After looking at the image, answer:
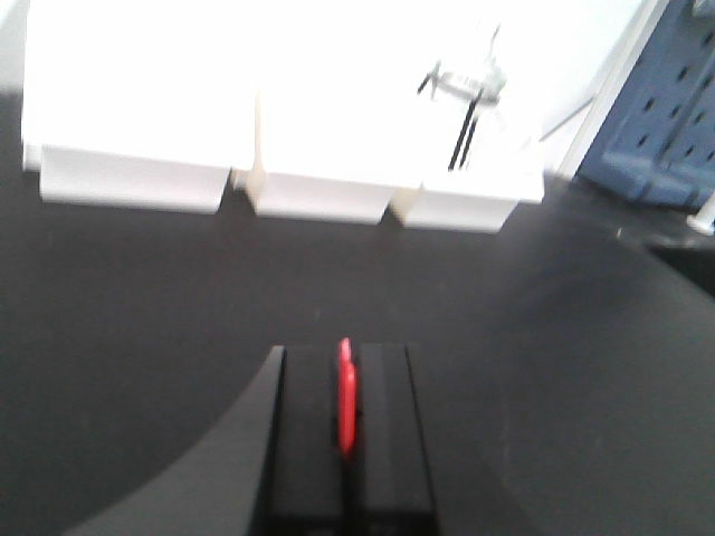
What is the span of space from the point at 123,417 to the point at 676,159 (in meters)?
1.016

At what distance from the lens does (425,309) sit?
1.427ft

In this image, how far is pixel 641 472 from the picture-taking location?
0.349 meters

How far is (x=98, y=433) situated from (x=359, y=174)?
0.955 ft

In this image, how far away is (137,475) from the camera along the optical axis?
249mm

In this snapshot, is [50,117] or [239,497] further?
[50,117]

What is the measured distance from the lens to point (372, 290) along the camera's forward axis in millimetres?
434

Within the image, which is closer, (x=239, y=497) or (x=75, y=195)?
(x=239, y=497)

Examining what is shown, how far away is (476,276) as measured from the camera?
50.8cm

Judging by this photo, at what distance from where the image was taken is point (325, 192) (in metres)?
0.484

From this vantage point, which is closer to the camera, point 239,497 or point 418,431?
point 239,497

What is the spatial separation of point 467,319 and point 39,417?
11.92 inches

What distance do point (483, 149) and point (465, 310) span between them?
25.0cm

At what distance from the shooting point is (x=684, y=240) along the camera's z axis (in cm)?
79.9

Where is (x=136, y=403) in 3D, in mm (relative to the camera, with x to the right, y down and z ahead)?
(-104, 80, 281)

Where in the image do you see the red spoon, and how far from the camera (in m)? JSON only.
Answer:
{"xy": [346, 398], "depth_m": 0.095}

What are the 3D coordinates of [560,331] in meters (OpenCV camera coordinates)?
(0.185, 0.073, 0.471)

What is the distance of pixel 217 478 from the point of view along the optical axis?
0.235 feet
